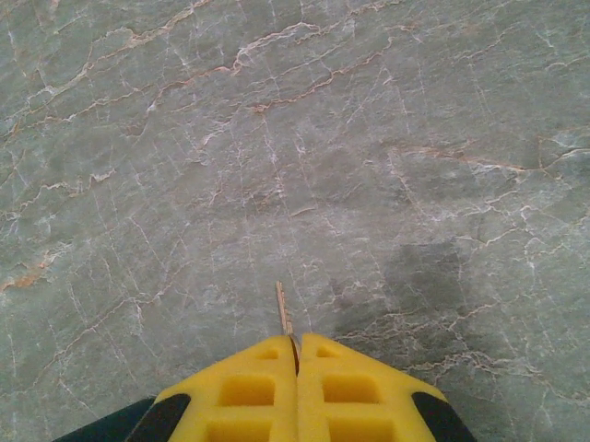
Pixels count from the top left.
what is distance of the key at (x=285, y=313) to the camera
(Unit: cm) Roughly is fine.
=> 14 cm
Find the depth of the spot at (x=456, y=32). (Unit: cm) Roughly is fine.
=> 14 cm
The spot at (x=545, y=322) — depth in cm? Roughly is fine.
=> 11 cm
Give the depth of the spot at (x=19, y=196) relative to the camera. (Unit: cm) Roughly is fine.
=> 20 cm
